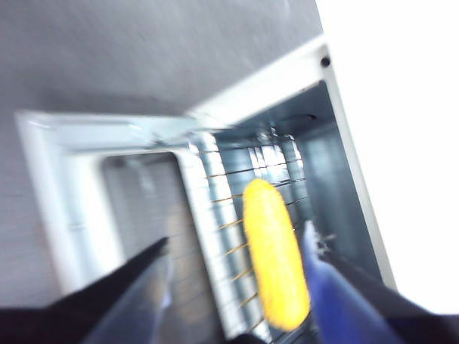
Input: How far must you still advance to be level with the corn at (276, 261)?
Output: About 14.4 centimetres.
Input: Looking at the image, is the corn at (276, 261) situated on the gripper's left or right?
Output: Right.
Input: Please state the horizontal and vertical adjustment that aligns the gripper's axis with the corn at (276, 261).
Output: Right by 3.3 centimetres, then down by 10.6 centimetres.
